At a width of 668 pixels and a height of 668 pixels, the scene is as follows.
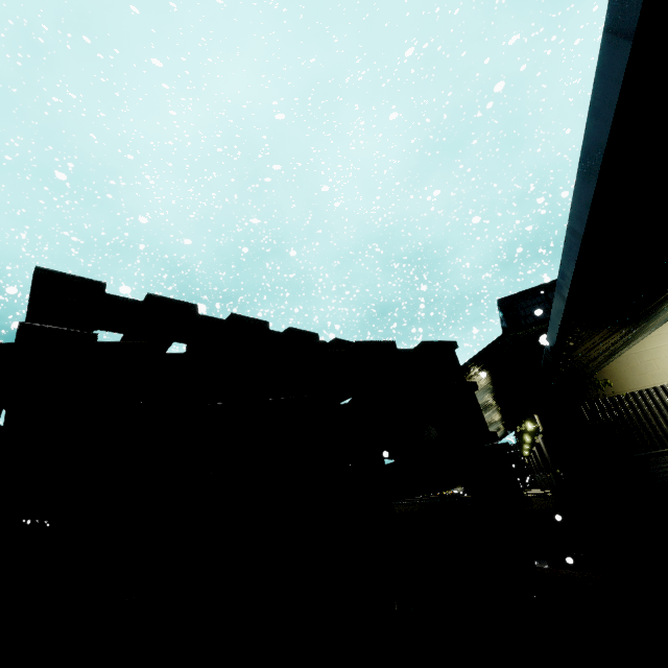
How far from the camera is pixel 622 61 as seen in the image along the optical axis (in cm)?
165

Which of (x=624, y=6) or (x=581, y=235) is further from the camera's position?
(x=581, y=235)

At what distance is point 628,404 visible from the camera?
8969mm

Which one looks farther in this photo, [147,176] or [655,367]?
[655,367]

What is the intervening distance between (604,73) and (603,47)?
126 mm

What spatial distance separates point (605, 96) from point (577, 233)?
4.02 feet

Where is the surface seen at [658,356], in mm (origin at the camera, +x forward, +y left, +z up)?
(9055, -8786, -608)

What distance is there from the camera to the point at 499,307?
14.5 metres

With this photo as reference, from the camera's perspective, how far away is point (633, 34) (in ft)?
5.05

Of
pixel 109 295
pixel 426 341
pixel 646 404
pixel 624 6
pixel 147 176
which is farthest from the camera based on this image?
pixel 646 404

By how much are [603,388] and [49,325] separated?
1192 cm

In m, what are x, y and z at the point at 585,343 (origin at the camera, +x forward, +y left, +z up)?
(5.68, -4.27, -0.17)

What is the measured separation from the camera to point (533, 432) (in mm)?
14805

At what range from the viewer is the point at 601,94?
186cm

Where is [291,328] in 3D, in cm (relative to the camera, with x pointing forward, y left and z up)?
(154, 20, 3)

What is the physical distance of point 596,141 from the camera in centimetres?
208

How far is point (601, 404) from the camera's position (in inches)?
364

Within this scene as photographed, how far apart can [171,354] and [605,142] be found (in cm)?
267

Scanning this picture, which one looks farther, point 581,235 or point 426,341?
point 581,235

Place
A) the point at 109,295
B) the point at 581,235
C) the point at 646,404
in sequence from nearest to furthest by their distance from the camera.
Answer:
the point at 109,295
the point at 581,235
the point at 646,404

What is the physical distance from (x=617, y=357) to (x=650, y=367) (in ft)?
2.49

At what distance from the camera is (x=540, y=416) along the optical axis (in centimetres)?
962

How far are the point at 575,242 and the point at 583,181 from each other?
71 cm
